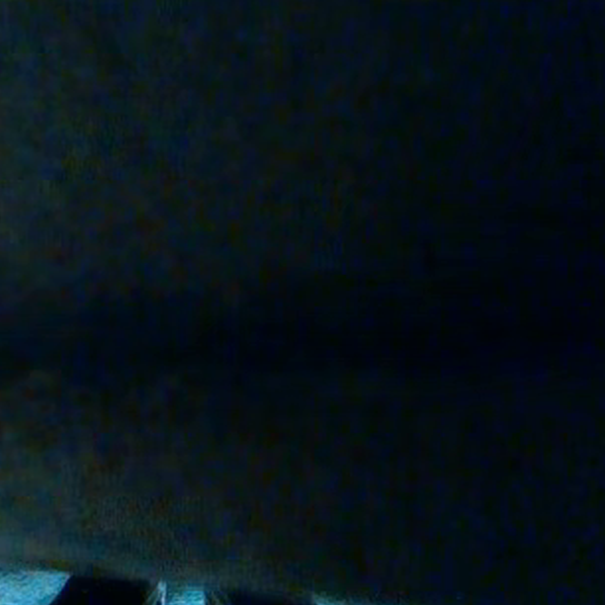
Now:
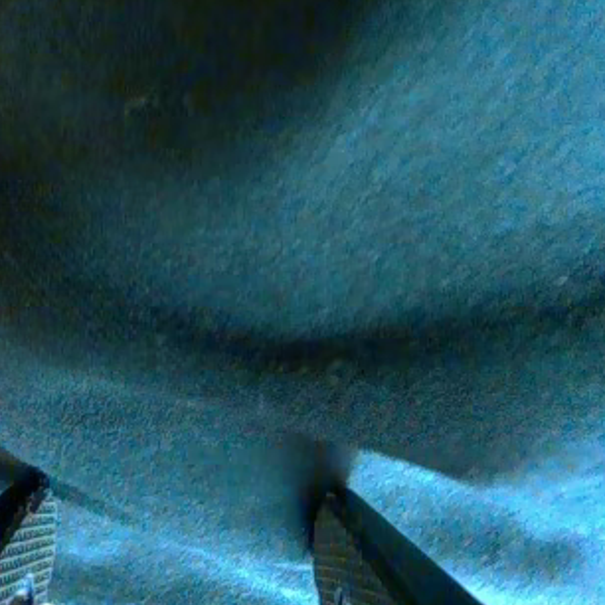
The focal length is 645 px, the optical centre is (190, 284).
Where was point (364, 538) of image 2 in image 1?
on the gripper
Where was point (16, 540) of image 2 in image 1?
on the gripper
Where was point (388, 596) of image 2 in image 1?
on the gripper
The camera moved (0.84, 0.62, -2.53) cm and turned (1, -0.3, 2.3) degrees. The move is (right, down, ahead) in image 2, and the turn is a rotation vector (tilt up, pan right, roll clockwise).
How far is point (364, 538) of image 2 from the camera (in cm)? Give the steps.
Same point in image 1: it moves with the camera, so can't triangulate
Estimated depth ~ 7.4 cm
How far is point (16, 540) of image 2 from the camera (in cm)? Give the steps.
Same point in image 1: it moves with the camera, so can't triangulate
Estimated depth ~ 7.7 cm
